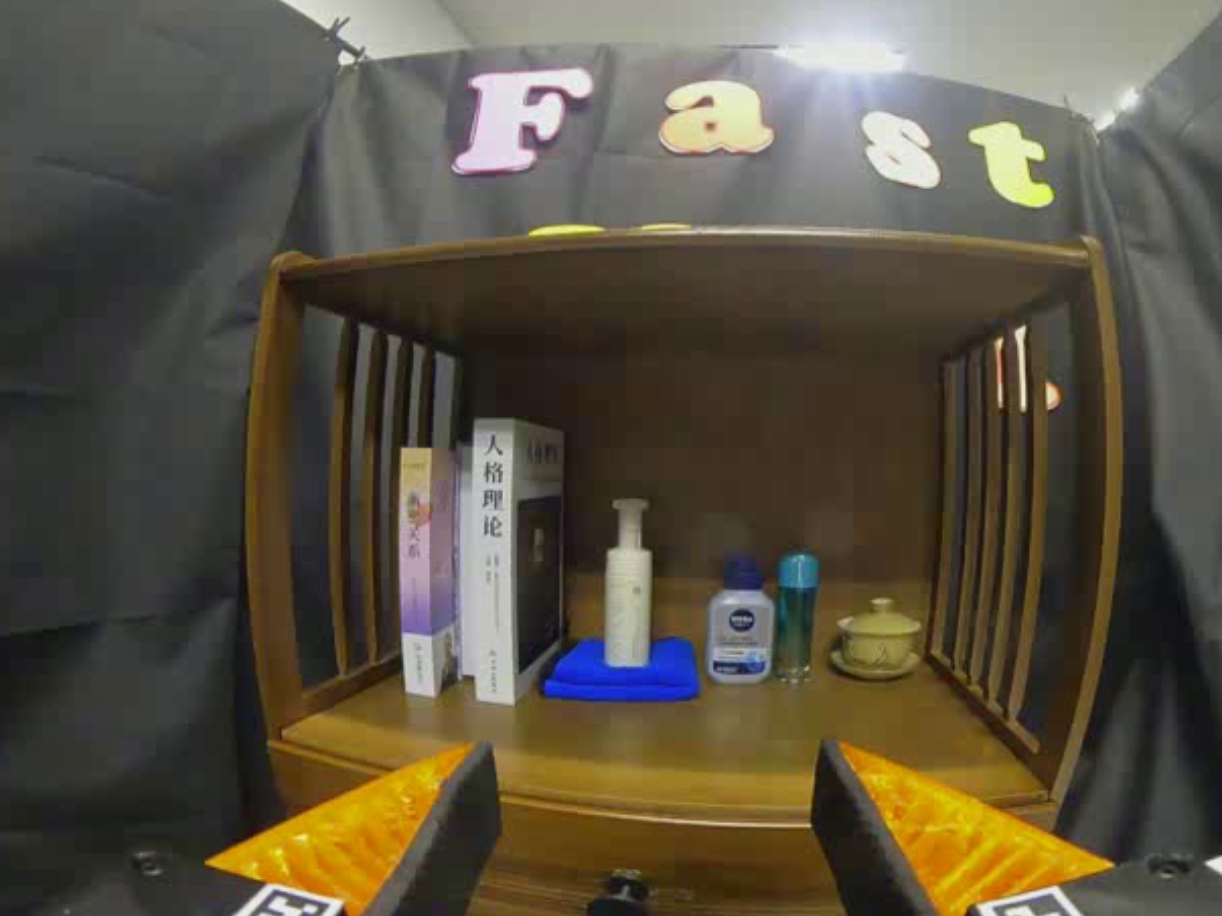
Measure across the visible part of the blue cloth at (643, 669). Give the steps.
Physical size ≈ 12.7 cm
Edge pixels: (552, 669), (696, 669)
Apparent size = 696 - 552 = 144 px
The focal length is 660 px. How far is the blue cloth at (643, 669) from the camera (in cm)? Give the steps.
Depth = focal length * physical size / apparent size = 660 * 12.7 / 144 = 58.2 cm
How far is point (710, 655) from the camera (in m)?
0.599
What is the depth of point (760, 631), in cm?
59.5
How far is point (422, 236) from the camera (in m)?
1.117
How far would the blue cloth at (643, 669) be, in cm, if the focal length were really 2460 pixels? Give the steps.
Depth = focal length * physical size / apparent size = 2460 * 12.7 / 144 = 217.0 cm
